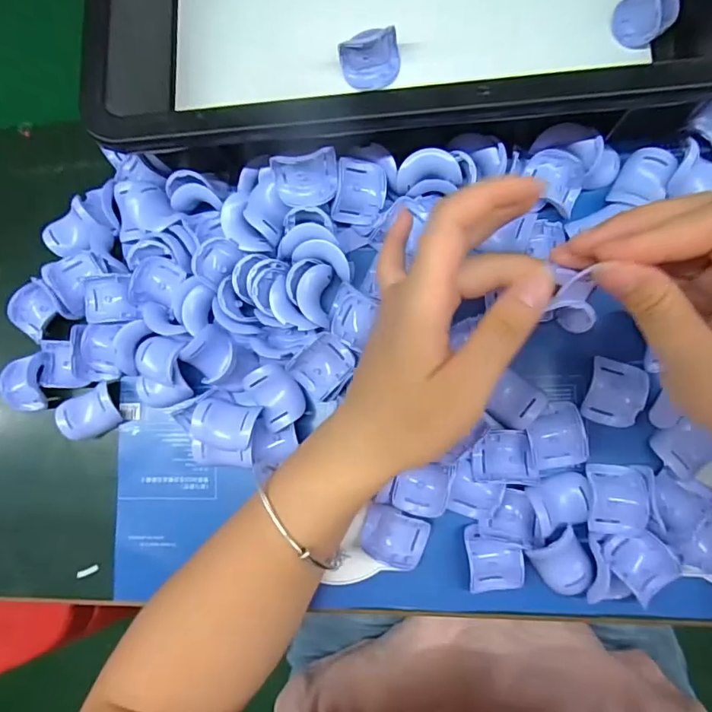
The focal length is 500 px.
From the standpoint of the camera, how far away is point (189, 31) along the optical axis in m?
0.349

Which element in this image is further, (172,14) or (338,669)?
(338,669)

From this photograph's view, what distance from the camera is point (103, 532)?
1.070ft

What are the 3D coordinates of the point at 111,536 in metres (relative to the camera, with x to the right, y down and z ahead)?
(-0.159, 0.118, 0.324)

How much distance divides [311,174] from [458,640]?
330 mm

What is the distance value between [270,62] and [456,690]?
1.546 ft

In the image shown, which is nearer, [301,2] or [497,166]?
[497,166]

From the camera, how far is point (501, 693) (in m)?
0.331

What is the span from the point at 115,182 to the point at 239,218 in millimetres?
98

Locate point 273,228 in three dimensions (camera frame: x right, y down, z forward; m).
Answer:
(-0.050, -0.077, 0.301)

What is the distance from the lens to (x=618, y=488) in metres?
0.282

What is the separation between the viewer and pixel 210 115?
255mm

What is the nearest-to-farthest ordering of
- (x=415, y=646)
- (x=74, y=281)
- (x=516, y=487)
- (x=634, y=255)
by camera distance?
(x=634, y=255), (x=516, y=487), (x=74, y=281), (x=415, y=646)

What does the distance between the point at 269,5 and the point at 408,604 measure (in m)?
0.440

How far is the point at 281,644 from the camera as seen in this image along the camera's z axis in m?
0.269

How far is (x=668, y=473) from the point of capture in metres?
0.280

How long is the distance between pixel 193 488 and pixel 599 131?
32.4 cm

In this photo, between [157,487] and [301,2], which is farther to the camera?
[301,2]

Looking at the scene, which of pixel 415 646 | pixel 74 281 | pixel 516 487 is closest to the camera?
pixel 516 487

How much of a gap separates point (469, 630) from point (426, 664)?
1.52 inches

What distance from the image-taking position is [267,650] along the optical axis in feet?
0.859

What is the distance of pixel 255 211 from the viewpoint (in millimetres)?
296

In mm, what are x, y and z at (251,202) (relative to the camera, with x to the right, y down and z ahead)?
(-62, -91, 297)
